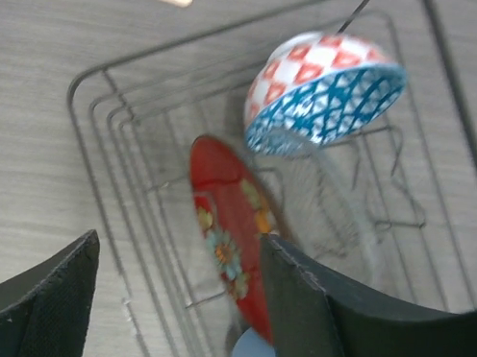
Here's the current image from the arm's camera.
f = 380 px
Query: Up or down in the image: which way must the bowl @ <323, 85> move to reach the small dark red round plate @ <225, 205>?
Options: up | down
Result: down
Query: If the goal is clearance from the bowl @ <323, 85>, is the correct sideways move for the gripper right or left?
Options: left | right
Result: left
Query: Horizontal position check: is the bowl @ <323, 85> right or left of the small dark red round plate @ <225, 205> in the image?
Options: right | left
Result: right
